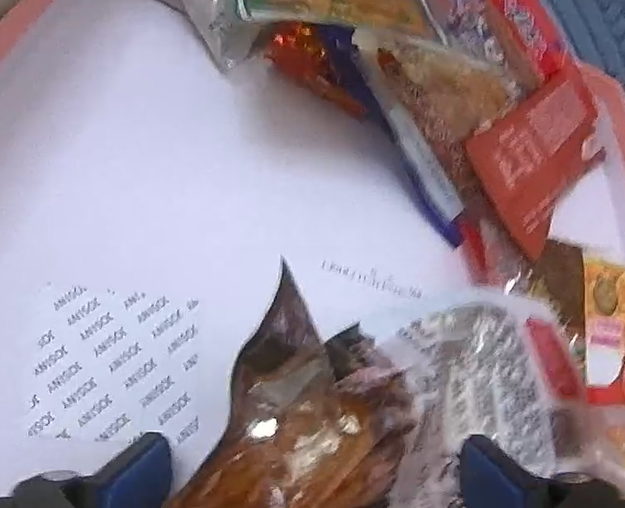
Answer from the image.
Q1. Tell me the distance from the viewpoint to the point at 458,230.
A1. Estimated at 26.4 centimeters.

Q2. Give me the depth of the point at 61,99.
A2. Approximately 23.7 centimeters.

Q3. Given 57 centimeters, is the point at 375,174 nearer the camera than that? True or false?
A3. true

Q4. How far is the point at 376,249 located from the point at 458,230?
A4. Somewhere around 4.2 centimeters.

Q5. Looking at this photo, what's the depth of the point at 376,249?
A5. Depth: 24.8 centimeters.

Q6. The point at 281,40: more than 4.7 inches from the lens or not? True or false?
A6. true

